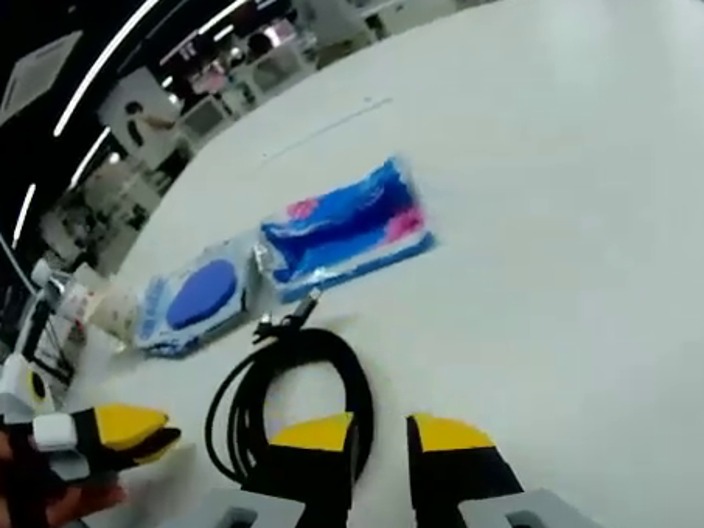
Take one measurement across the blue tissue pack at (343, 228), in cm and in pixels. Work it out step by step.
True span ≈ 13.3 cm
Edges: (263, 260), (419, 200)
Span in pixels = √((419 − 263)² + (260 − 200)²) = 167 px
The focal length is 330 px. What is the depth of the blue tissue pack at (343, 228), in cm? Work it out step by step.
Depth = focal length × true span ÷ span in pixels = 330 × 13.3 ÷ 167 = 26.3 cm
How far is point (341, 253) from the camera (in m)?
0.244
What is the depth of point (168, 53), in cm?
243.2
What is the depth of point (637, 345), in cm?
11.2
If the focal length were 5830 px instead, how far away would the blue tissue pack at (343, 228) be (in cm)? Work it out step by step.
Depth = focal length × true span ÷ span in pixels = 5830 × 13.3 ÷ 167 = 464.3 cm
